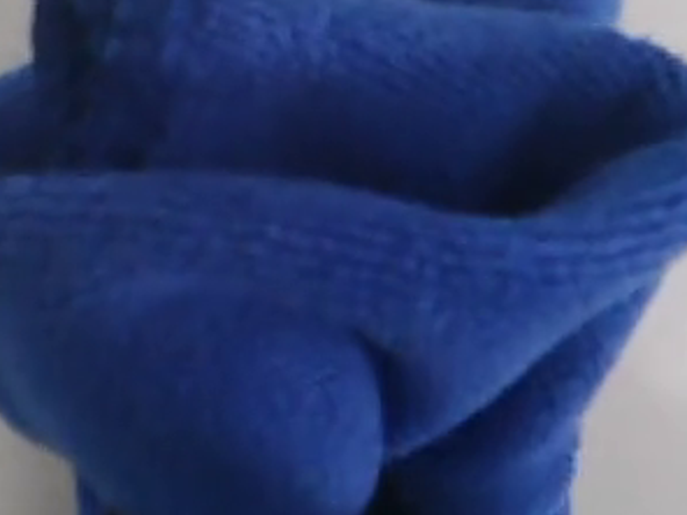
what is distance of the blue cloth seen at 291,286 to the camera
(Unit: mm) I'd estimate 79 mm.
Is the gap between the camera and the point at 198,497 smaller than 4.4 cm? no
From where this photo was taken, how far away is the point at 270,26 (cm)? Depth: 8.9 cm.
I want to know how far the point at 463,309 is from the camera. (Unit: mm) Roughly 82 mm from the viewpoint.
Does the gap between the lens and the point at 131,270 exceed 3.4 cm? yes
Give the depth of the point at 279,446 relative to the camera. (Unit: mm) I'd estimate 80 mm.
